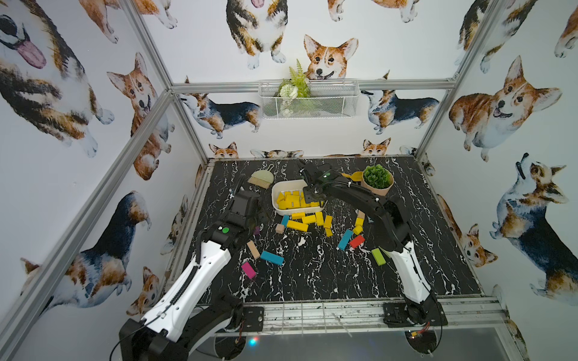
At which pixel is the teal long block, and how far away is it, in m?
(274, 258), 0.880 m
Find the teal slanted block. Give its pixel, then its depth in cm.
(344, 239), 92.9 cm
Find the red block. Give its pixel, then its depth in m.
(355, 243), 0.925 m
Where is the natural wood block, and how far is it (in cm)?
(254, 251), 89.8 cm
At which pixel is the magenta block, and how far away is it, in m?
(246, 267), 0.861 m
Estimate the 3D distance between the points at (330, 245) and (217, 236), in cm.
52.7
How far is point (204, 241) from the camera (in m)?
0.51
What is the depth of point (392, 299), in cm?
80.4
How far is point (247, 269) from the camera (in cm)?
85.9
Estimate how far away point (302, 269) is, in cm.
86.1
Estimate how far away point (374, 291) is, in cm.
81.3
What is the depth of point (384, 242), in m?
0.58
